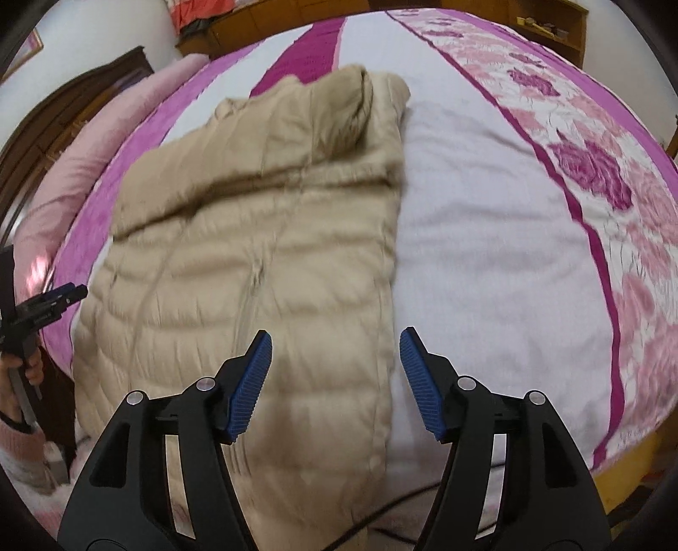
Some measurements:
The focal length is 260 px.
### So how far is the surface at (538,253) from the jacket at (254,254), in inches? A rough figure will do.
8 in or so.

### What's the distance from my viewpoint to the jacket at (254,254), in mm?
About 187 mm from the camera.

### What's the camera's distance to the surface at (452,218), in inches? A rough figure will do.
It's 7 in away.

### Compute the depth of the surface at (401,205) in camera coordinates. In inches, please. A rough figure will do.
8 in, roughly.

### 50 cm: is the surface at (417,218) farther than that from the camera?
No.

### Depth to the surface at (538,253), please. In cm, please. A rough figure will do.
Estimated at 14 cm.

